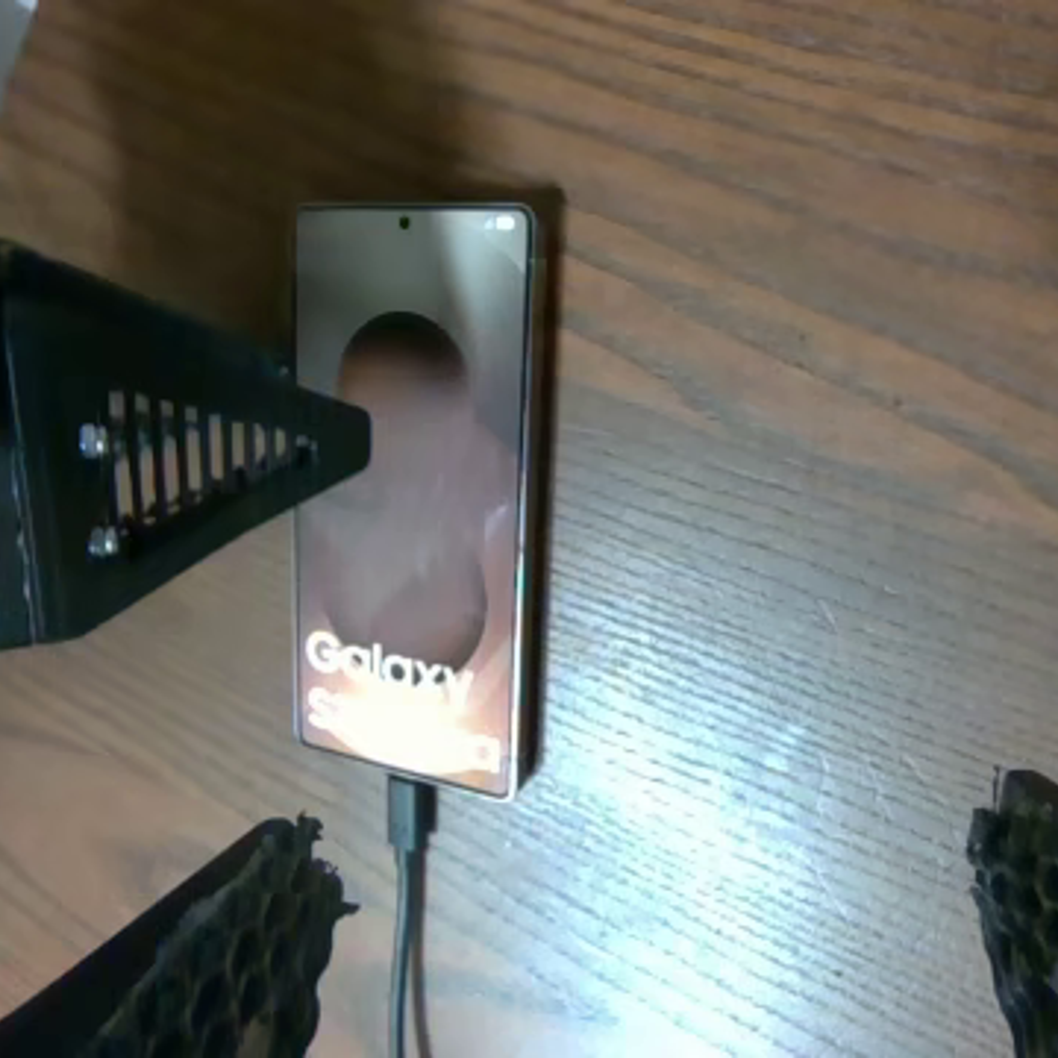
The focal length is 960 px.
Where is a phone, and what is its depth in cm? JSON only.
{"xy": [412, 277], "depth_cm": 24.8}
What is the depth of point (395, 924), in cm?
30.3
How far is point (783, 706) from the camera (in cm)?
24.5
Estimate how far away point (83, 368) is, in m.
0.194
